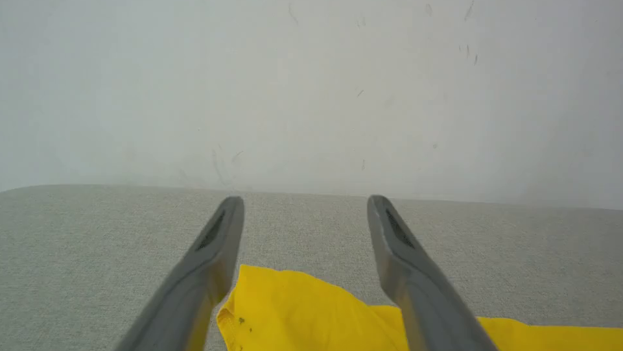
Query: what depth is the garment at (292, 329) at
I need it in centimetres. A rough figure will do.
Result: 21 cm
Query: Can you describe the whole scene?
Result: A plain, pale wall with a few small marks fills the upper part of the view, above a grey, finely speckled surface. Crumpled yellow cloth lies along the bottom, running off the lower and right edges of the picture. Two blurry, dark gripper fingers come up from the bottom, in front of the cloth.
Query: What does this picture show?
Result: Two dark gripper fingers reach over a bright yellow piece of fabric lying on a grey speckled surface in front of a pale wall.
